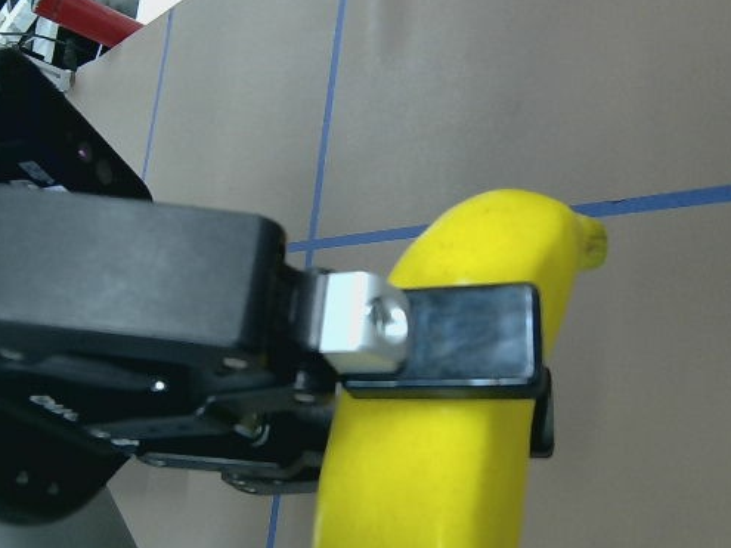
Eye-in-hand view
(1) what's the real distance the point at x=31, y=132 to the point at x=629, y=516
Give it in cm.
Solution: Roughly 37.4cm
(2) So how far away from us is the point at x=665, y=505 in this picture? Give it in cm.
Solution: Roughly 39.0cm
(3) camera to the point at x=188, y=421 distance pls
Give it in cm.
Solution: Roughly 15.5cm
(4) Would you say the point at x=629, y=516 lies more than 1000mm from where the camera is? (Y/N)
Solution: N
